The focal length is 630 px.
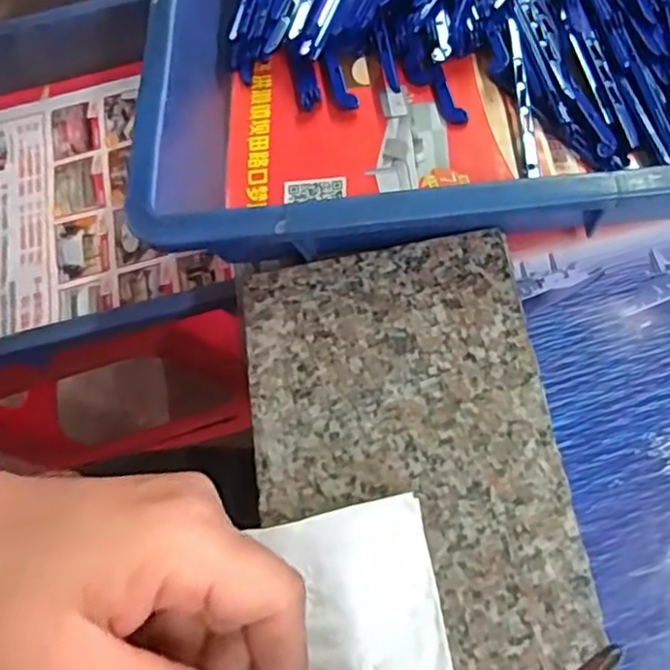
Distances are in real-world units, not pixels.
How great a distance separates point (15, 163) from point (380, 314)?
453mm

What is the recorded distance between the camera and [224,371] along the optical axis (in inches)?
26.54

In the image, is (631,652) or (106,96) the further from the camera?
(106,96)

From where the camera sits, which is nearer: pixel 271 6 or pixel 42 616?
pixel 42 616

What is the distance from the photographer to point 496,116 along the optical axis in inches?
13.72

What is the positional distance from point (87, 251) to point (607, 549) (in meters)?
0.47

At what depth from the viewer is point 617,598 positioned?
288 millimetres

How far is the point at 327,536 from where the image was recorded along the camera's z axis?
0.29 meters

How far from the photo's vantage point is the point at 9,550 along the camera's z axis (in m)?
0.21

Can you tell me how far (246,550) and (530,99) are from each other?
266 millimetres

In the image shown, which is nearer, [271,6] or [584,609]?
[584,609]

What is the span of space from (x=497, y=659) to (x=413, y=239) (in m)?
0.18

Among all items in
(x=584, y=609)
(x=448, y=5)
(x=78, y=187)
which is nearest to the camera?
(x=584, y=609)

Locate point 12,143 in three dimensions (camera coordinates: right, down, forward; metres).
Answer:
(-0.286, -0.182, 0.621)

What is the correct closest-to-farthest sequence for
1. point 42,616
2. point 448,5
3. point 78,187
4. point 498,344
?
point 42,616 → point 498,344 → point 448,5 → point 78,187

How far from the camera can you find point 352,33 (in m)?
0.36

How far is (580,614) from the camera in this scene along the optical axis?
269 millimetres

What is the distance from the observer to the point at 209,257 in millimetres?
554

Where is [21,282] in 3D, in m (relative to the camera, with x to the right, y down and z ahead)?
(-0.250, -0.052, 0.585)

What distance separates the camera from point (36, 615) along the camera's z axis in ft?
0.67

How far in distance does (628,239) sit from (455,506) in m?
0.17

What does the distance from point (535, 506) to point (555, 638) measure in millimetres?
48

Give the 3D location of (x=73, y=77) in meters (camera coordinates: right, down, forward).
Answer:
(-0.240, -0.247, 0.615)
